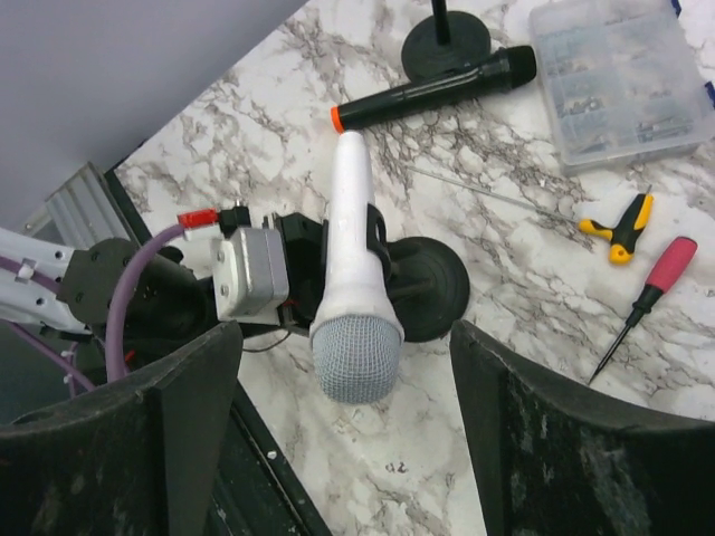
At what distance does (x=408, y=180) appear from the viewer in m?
0.517

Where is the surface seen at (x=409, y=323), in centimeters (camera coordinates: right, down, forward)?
(5.0, 5.4, 45.0)

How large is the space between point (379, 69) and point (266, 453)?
19.43 inches

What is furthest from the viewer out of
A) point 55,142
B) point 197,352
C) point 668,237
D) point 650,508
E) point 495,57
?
point 55,142

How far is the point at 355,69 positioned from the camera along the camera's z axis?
1.940 feet

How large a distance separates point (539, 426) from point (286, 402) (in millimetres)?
434

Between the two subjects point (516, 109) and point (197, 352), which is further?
point (516, 109)

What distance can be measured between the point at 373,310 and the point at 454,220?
0.300m

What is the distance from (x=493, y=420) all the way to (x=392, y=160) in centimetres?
46.4

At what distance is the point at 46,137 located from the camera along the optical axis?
2.024ft

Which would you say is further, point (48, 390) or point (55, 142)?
point (55, 142)

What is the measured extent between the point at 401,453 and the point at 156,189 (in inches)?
19.29

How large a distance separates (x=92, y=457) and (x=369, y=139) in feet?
1.718

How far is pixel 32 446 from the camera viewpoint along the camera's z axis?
0.056 m

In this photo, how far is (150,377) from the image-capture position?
95 mm

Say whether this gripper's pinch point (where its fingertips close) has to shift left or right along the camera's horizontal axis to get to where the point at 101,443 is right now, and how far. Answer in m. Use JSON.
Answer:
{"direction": "left", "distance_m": 0.036}

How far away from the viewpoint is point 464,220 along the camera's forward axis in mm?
482

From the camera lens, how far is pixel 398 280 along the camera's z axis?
0.343 metres

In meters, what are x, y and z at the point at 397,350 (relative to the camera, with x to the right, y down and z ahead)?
(0.018, 0.039, 0.217)

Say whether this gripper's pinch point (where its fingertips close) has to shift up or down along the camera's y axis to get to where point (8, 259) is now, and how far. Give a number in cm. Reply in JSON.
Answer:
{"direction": "up", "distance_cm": 2.7}

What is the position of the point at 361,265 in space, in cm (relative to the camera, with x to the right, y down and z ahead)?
(0.0, -0.3, 24.0)

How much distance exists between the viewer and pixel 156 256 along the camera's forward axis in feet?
0.919

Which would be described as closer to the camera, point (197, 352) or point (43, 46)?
point (197, 352)

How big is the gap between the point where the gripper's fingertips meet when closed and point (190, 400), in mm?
58

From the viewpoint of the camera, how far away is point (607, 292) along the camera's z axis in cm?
41.9

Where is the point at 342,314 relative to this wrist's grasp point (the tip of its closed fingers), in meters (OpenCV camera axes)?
(-0.003, 0.001, 0.062)

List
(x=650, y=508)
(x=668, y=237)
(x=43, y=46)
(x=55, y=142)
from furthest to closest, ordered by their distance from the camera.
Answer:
(x=55, y=142), (x=43, y=46), (x=668, y=237), (x=650, y=508)
